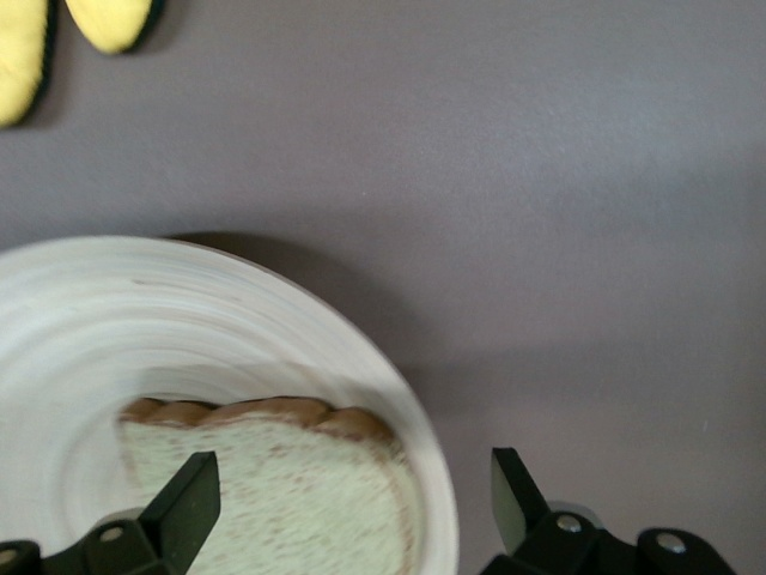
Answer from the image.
Q: Distance and direction, both horizontal and vertical, from the gripper's aim to the bread located at (x=320, y=497) in mm?
A: 19 millimeters left and 42 millimeters down.
Q: Distance and direction, both horizontal and vertical, from the gripper's aim to the plate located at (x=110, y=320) in mm?
A: 116 millimeters left and 39 millimeters up.
Q: Tell me how much farther the gripper must advance to line up with the bread located at (x=320, y=497). Give it in mm.
A: Approx. 45 millimeters.
Q: What advance is still needed to bring the fingertips level with the plate in mm?
A: Approx. 55 millimeters.
